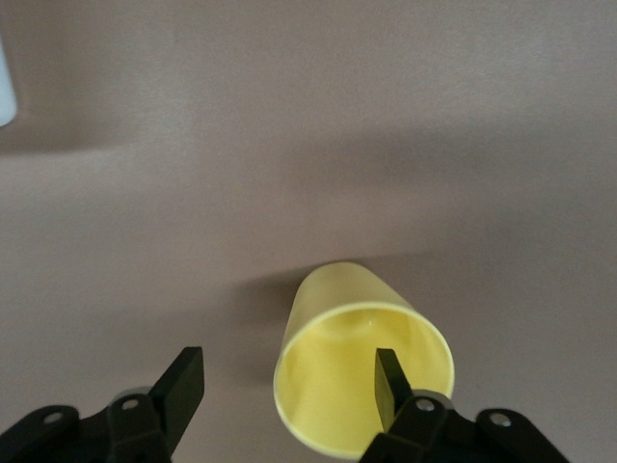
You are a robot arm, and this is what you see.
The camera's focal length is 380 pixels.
The cup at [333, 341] on the left side of the tool?
No.
How far does the hand have to reach forward to get level with the cup in mm? Number only.
68
